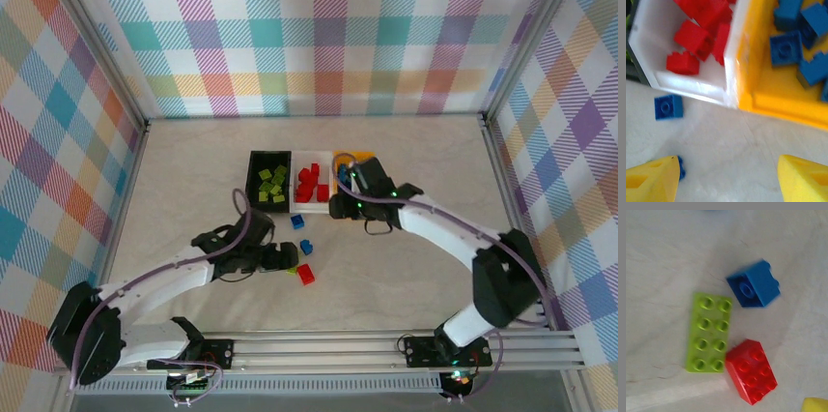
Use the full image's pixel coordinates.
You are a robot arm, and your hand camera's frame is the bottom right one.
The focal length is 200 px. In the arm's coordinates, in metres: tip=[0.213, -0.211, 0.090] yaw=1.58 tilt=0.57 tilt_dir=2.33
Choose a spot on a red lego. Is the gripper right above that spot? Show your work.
Red lego: pixel (752, 370)
Spot straight below the gripper: (670, 370)
Offset right in the picture: about 0.063 m
Offset up in the picture: about -0.003 m
Picture right, in the arm's axes = (cos(yaw), sin(yaw)) = (cos(1.58), sin(1.58)) = (-0.009, 1.000)
Picture up, in the arm's axes = (-sin(yaw), cos(yaw)) = (-1.000, -0.009)
Move = offset right * picture right + offset up * picture up = 0.063 * (-0.009, 1.000) + (-0.003) * (-1.000, -0.009) = (0.002, 0.063) m
Goal = tip + move = (0.213, -0.211) + (0.002, 0.063) = (0.215, -0.148) m
Length of the move = sqrt(0.002^2 + 0.063^2) = 0.063 m
Lined up (within 0.02 m)? 0.063 >= 0.02, so no
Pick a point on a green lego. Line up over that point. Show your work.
Green lego: pixel (710, 332)
Spot straight below the gripper: (670, 370)
Offset right in the picture: about 0.030 m
Offset up in the picture: about 0.030 m
Picture right, in the arm's axes = (cos(yaw), sin(yaw)) = (cos(1.58), sin(1.58)) = (-0.009, 1.000)
Picture up, in the arm's axes = (-sin(yaw), cos(yaw)) = (-1.000, -0.009)
Move = offset right * picture right + offset up * picture up = 0.030 * (-0.009, 1.000) + 0.030 * (-1.000, -0.009) = (-0.030, 0.030) m
Goal = tip + move = (0.213, -0.211) + (-0.030, 0.030) = (0.183, -0.181) m
Length of the move = sqrt((-0.030)^2 + 0.030^2) = 0.042 m
Lined up before moving (within 0.02 m)? 0.042 >= 0.02, so no
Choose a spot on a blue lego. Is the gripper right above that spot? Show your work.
Blue lego: pixel (753, 290)
Spot straight below the gripper: (670, 370)
Offset right in the picture: about 0.060 m
Offset up in the picture: about 0.062 m
Picture right, in the arm's axes = (cos(yaw), sin(yaw)) = (cos(1.58), sin(1.58)) = (-0.009, 1.000)
Picture up, in the arm's axes = (-sin(yaw), cos(yaw)) = (-1.000, -0.009)
Move = offset right * picture right + offset up * picture up = 0.060 * (-0.009, 1.000) + 0.062 * (-1.000, -0.009) = (-0.063, 0.059) m
Goal = tip + move = (0.213, -0.211) + (-0.063, 0.059) = (0.150, -0.152) m
Length of the move = sqrt((-0.063)^2 + 0.059^2) = 0.086 m
Lined up (within 0.02 m)? 0.086 >= 0.02, so no
